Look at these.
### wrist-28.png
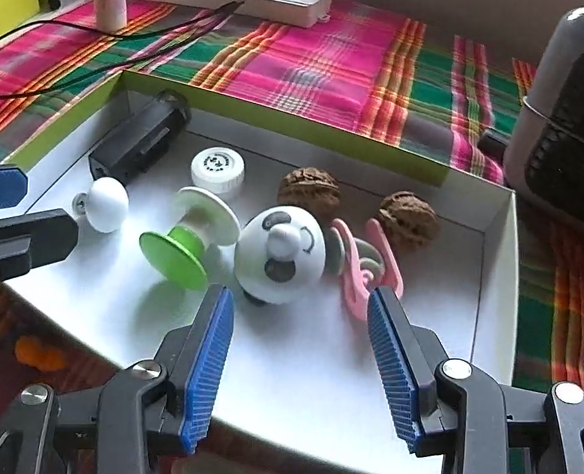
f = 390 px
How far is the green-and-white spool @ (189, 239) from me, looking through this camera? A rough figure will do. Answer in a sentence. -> Looking through the camera, the green-and-white spool @ (189, 239) is about 154 millimeters away.
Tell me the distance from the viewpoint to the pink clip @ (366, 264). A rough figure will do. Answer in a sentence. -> The pink clip @ (366, 264) appears at a camera distance of 167 millimeters.
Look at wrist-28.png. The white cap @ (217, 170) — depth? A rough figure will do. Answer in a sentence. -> The distance between the lens and the white cap @ (217, 170) is 185 millimeters.
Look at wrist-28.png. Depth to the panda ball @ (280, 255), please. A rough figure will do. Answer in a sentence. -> The scene depth at the panda ball @ (280, 255) is 157 millimeters.
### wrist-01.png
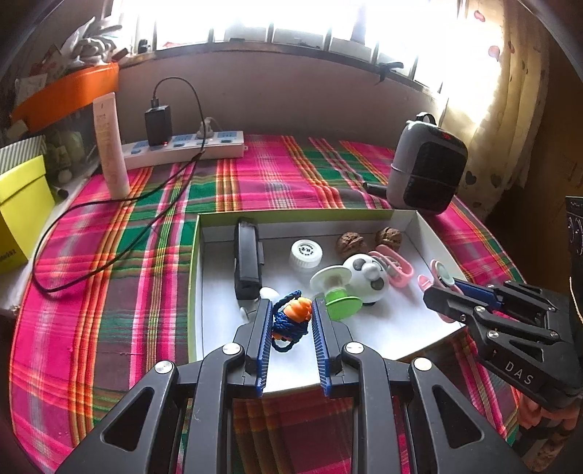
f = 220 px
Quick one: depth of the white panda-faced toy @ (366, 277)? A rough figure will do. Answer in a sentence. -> The range from the camera to the white panda-faced toy @ (366, 277) is 177 millimeters.
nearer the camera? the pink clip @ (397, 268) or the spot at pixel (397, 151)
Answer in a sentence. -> Of the pink clip @ (397, 268) and the spot at pixel (397, 151), the one in front from the camera's view is the pink clip @ (397, 268).
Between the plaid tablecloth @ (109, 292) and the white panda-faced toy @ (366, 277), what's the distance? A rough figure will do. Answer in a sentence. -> Going straight from the plaid tablecloth @ (109, 292) to the white panda-faced toy @ (366, 277) covers 227 millimeters.
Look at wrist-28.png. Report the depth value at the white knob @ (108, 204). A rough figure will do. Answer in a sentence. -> The estimated depth of the white knob @ (108, 204) from the camera is 165 millimeters.
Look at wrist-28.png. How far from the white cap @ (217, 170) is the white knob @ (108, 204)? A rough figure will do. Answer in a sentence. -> The real-world distance between the white knob @ (108, 204) and the white cap @ (217, 170) is approximately 56 millimeters.
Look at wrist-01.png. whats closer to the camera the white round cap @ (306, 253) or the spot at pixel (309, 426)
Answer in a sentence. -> Of the white round cap @ (306, 253) and the spot at pixel (309, 426), the one in front from the camera's view is the spot at pixel (309, 426).
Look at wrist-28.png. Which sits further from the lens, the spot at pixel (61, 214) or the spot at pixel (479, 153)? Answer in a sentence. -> Seen from the camera, of the spot at pixel (479, 153) and the spot at pixel (61, 214) the further one is the spot at pixel (479, 153).
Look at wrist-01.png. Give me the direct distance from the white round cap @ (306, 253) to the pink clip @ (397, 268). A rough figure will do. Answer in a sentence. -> As the crow flies, the white round cap @ (306, 253) to the pink clip @ (397, 268) is 86 millimeters.
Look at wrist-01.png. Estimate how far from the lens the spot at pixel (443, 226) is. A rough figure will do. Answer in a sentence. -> The spot at pixel (443, 226) appears at a camera distance of 292 millimeters.
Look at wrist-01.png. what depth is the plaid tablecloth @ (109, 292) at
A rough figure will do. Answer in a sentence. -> From the look of it, the plaid tablecloth @ (109, 292) is 150 millimeters from the camera.
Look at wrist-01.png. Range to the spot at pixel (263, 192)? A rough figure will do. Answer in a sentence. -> The spot at pixel (263, 192) has a depth from the camera of 272 millimeters.
